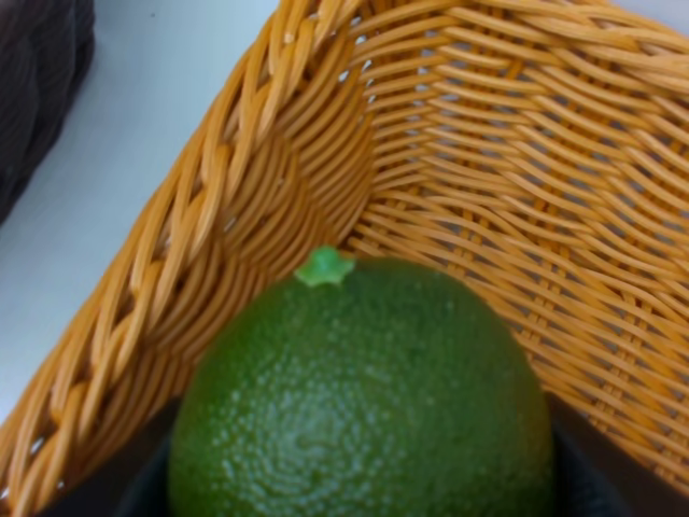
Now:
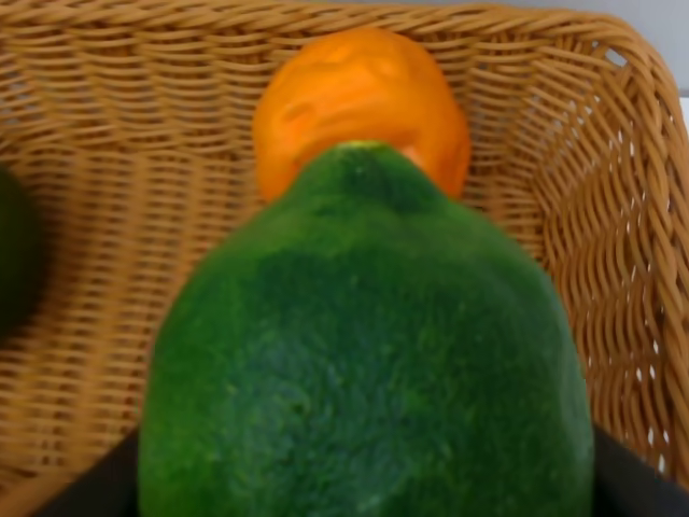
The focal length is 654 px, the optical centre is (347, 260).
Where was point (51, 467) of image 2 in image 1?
on the gripper
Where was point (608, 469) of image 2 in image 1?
on the gripper
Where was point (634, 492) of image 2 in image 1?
on the gripper
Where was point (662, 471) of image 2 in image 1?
on the gripper
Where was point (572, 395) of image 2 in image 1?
on the gripper
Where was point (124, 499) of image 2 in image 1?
on the gripper
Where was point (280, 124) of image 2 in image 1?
out of view
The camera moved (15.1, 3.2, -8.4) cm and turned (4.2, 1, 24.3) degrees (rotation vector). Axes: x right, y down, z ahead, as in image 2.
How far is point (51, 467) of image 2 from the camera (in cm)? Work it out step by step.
In image 1: it moves with the camera, so can't triangulate
Estimated depth: about 8.9 cm
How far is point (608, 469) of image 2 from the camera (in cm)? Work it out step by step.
In image 1: it moves with the camera, so can't triangulate
Estimated depth: about 10.5 cm
